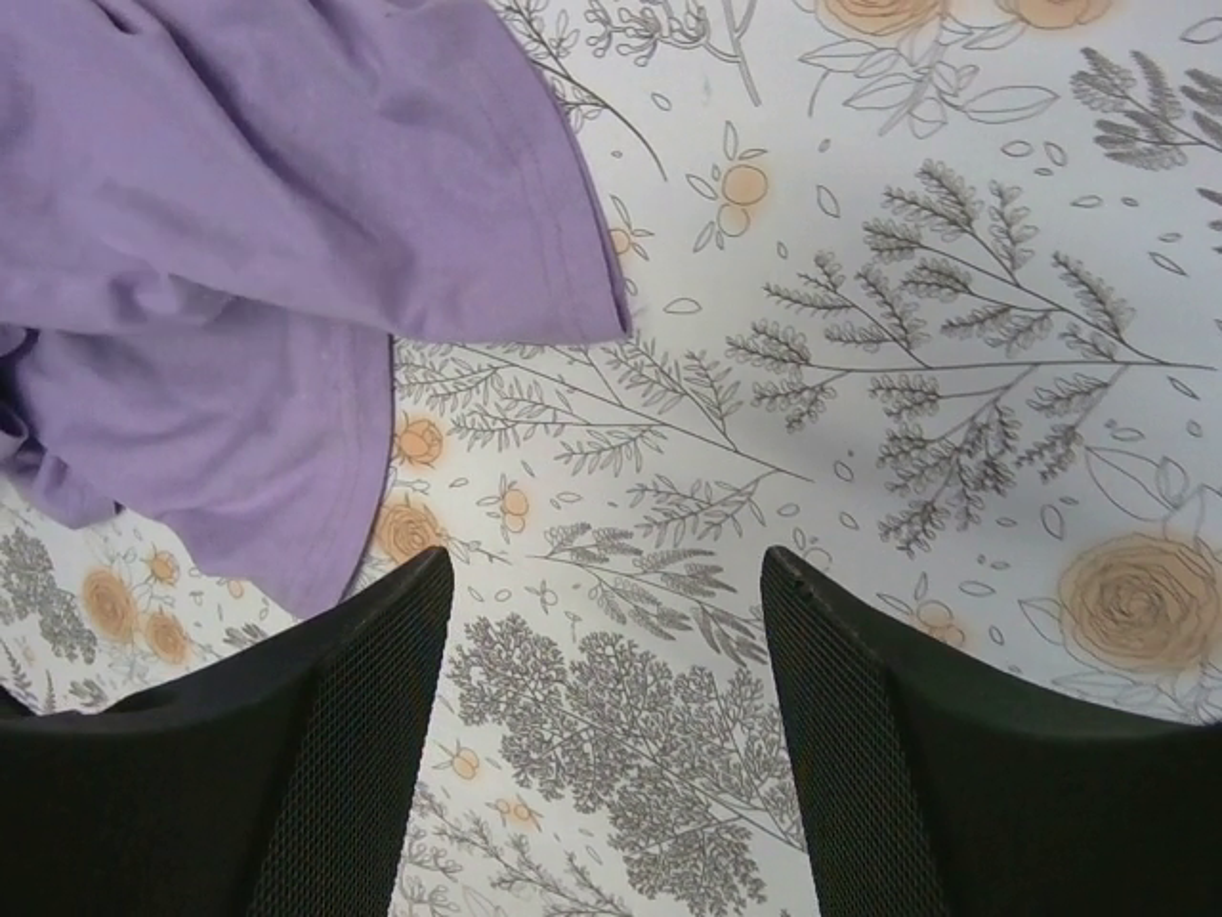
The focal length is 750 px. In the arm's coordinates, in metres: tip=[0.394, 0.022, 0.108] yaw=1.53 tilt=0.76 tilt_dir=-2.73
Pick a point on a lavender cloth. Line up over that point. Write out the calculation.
Lavender cloth: pixel (260, 190)
Where the gripper would land: (727, 470)
Error right in the picture ≈ -0.180 m
Error up in the picture ≈ 0.095 m
Picture right, in the arm's axes = (cos(yaw), sin(yaw)) = (cos(1.53), sin(1.53)) = (0.041, 0.999)
Picture up, in the arm's axes = (-sin(yaw), cos(yaw)) = (-0.999, 0.041)
Move = error right × picture right + error up × picture up = -0.180 × (0.041, 0.999) + 0.095 × (-0.999, 0.041) = (-0.102, -0.176) m
Target = tip + move = (0.394, 0.022) + (-0.102, -0.176) = (0.292, -0.154) m
Length of the move = √((-0.102)² + (-0.176)²) = 0.203 m
Lined up before moving (within 0.02 m)? 0.203 ≥ 0.02, so no
